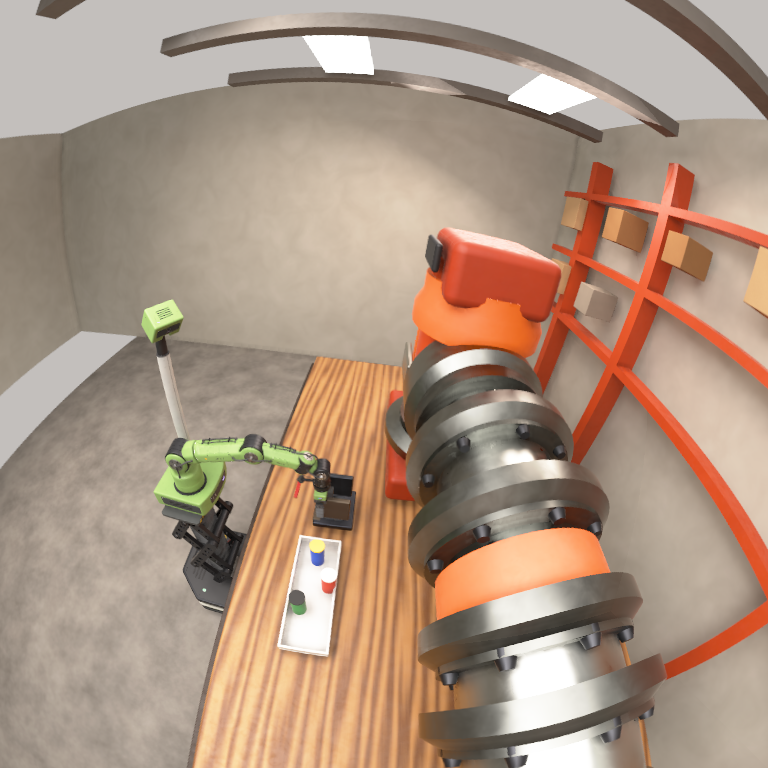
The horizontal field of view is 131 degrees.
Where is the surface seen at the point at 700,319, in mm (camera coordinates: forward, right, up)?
(1337, 1875, 382)

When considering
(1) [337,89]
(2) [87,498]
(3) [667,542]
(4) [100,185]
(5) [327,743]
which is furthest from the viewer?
(4) [100,185]

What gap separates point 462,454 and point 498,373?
1.124ft

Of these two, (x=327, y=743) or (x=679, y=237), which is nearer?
(x=327, y=743)

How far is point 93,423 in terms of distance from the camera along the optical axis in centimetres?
258.3

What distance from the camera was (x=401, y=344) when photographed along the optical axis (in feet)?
13.81

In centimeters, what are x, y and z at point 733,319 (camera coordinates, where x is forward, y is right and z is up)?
(114.6, 199.8, 36.9)

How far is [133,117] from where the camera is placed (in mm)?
2451

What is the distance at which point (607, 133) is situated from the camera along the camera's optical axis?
214.1 centimetres

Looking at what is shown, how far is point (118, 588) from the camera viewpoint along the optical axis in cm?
143.6

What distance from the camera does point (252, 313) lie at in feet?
13.15

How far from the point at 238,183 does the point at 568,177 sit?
3.79 m

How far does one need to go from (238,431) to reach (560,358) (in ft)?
10.97

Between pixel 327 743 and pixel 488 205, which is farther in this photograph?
pixel 488 205

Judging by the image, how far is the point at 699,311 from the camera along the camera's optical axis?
142.4 cm

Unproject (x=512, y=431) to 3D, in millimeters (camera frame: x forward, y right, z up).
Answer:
(916, 371, -137)

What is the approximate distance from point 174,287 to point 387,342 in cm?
299.4

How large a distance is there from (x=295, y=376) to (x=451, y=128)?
3320 millimetres

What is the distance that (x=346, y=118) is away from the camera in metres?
2.76

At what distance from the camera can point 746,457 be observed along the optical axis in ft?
3.25

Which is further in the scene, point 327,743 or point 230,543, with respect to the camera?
point 230,543

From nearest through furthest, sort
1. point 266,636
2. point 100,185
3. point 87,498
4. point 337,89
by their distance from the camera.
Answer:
point 266,636
point 87,498
point 337,89
point 100,185

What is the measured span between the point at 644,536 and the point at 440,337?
79.93 inches
